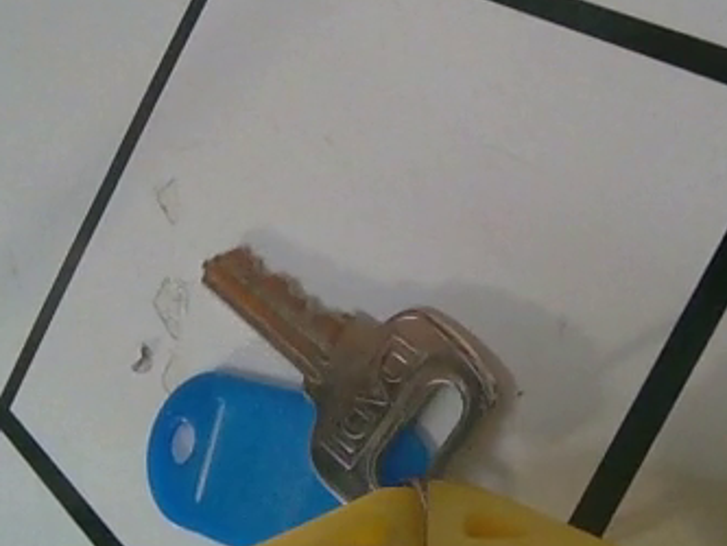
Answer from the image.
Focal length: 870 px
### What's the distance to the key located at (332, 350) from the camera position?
Roughly 11.6 centimetres.

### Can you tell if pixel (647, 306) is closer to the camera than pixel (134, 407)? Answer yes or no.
yes

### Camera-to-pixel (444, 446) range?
Approximately 10.5 centimetres.

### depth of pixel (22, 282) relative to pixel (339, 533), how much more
Pixel (22, 282) is farther by 8.1 centimetres.

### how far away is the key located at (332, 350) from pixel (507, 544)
roughly 4.4 centimetres

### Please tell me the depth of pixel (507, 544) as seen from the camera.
Maybe 7.8 centimetres.

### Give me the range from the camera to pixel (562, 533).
It's roughly 7.7 centimetres from the lens.

